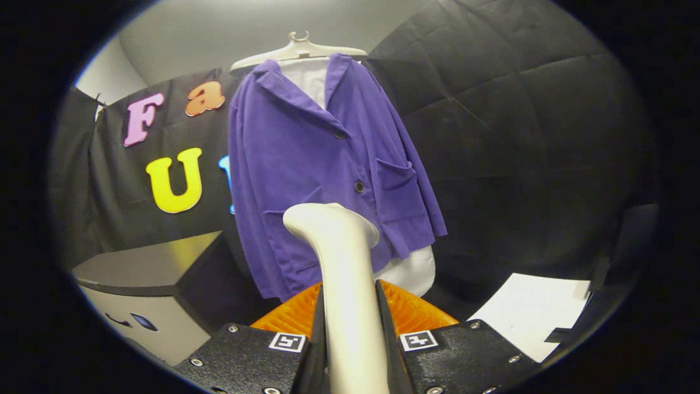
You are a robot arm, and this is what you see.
Need to know the nearer one: the shirt at (311, 78) or pixel (407, 68).
=> the shirt at (311, 78)
Need to know the nearer one: pixel (236, 317) or pixel (415, 267).
=> pixel (236, 317)
Need to know the nearer one: pixel (488, 67) or pixel (206, 252).
=> pixel (206, 252)
